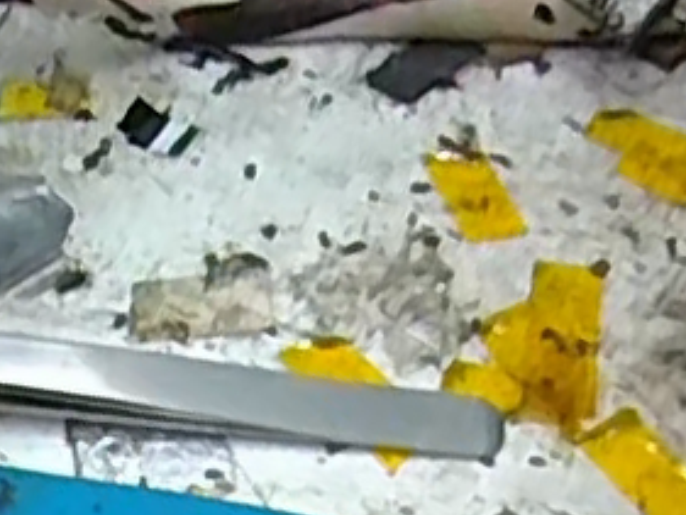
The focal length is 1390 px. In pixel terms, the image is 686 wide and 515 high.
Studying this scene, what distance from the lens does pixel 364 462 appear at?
189 millimetres

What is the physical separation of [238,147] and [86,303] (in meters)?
0.042

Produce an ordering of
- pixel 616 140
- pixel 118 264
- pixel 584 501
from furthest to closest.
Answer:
pixel 616 140 > pixel 118 264 > pixel 584 501

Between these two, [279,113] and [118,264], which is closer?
[118,264]

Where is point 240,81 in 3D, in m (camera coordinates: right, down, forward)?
(-0.018, -0.031, 0.247)

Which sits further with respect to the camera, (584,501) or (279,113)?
(279,113)

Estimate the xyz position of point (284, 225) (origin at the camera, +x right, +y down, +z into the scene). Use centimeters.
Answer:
(-0.9, -0.5, 22.1)

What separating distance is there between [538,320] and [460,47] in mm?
64

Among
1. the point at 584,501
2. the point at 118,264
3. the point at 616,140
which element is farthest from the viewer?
the point at 616,140

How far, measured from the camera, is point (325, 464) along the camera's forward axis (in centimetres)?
18.9

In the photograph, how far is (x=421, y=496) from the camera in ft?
0.608

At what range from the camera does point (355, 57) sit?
0.250 metres

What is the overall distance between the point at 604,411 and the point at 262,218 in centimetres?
6.2

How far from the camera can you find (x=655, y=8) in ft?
0.751

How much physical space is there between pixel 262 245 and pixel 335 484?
0.153 feet

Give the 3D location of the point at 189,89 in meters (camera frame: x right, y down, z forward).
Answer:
(-0.027, -0.030, 0.245)

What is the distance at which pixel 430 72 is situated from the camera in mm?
245

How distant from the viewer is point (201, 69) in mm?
249

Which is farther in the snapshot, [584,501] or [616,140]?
[616,140]

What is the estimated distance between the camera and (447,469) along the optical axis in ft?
0.616

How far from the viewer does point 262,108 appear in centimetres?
24.1

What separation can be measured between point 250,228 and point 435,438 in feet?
0.164
